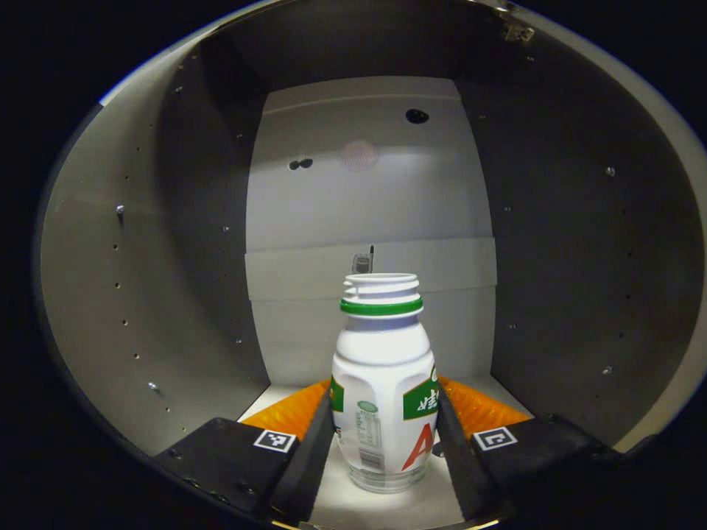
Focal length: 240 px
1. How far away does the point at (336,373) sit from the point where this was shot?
9.8 cm or so.
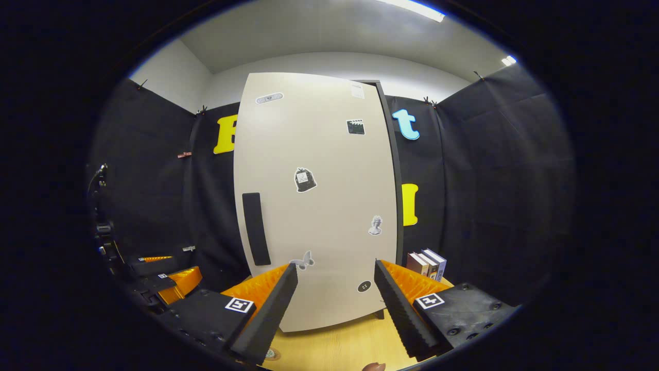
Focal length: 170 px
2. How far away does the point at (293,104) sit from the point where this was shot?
30.4 cm or so.
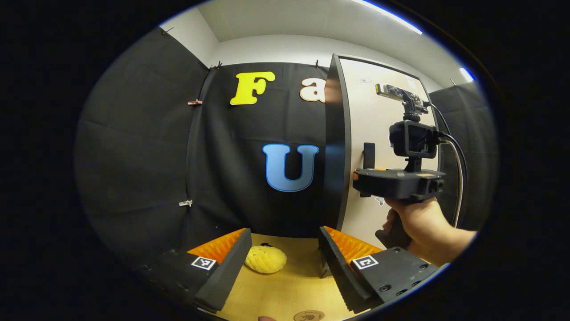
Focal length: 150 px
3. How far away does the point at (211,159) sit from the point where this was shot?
79.1 cm or so.
